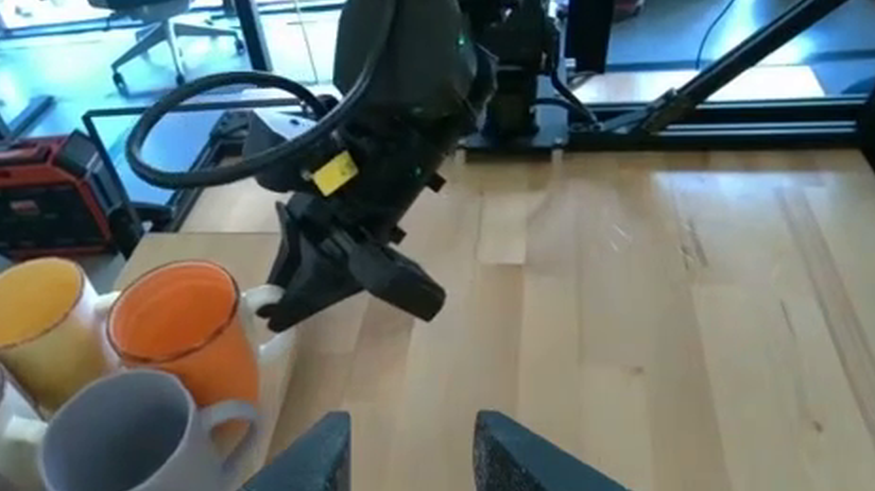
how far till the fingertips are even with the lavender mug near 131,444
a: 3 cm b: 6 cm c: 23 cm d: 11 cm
c: 23 cm
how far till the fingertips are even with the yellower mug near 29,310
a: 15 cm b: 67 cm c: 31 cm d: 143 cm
c: 31 cm
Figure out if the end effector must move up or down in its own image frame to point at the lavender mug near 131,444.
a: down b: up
a: down
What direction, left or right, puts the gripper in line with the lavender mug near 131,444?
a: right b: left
b: left
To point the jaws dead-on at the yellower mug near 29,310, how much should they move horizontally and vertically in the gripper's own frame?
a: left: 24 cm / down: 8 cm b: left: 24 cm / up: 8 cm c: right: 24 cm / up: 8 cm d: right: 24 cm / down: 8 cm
a: left: 24 cm / down: 8 cm
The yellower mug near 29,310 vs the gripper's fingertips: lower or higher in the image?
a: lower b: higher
b: higher
